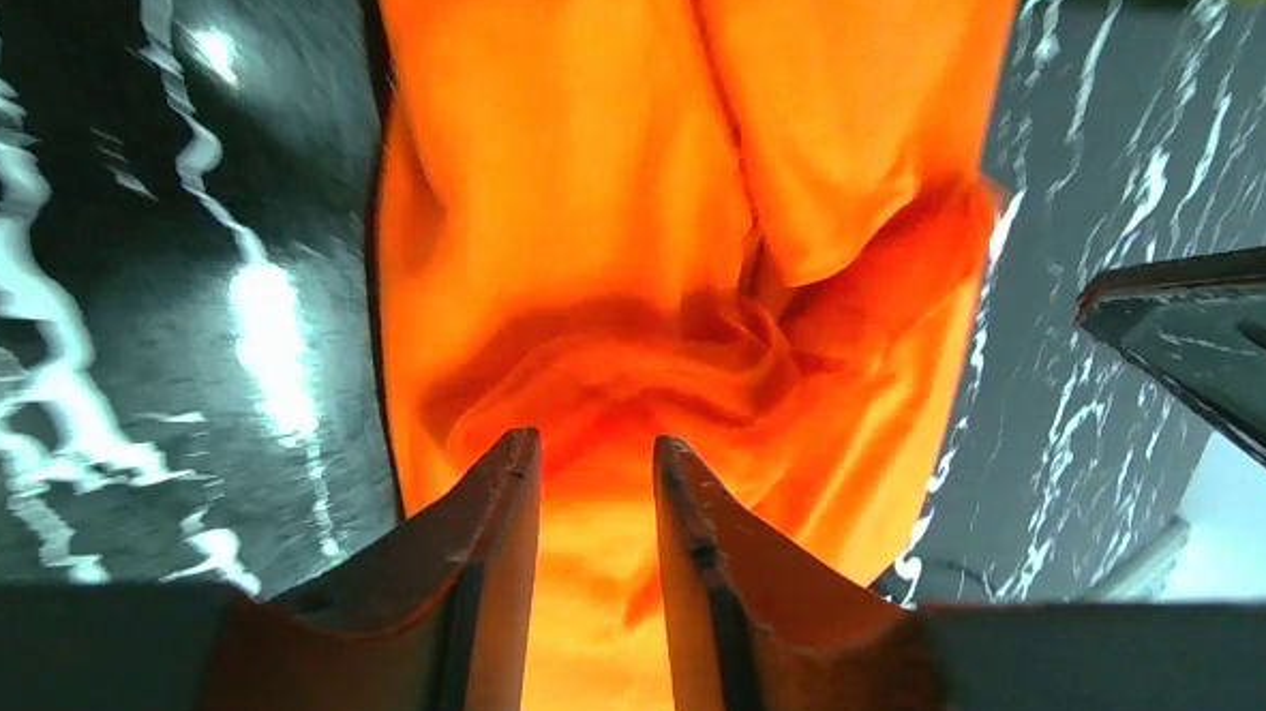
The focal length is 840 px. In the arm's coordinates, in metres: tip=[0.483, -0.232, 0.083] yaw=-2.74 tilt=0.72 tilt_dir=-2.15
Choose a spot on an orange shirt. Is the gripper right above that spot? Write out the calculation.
Orange shirt: at (686, 202)
Where the gripper would land: (451, 327)
Gap right in the image ≈ 0.065 m
Gap up in the image ≈ 0.018 m
Image right, in the arm's axes = (cos(yaw), sin(yaw)) = (cos(-2.74), sin(-2.74)) = (-0.920, -0.391)
Image up, in the arm's axes = (-sin(yaw), cos(yaw)) = (0.391, -0.920)
Move = gap right × image right + gap up × image up = 0.065 × (-0.920, -0.391) + 0.018 × (0.391, -0.920) = (-0.053, -0.042) m
Target = tip + move = (0.483, -0.232) + (-0.053, -0.042) = (0.430, -0.274) m
Distance to move = √((-0.053)² + (-0.042)²) = 0.068 m
Lined up (within 0.02 m)? 0.068 ≥ 0.02, so no
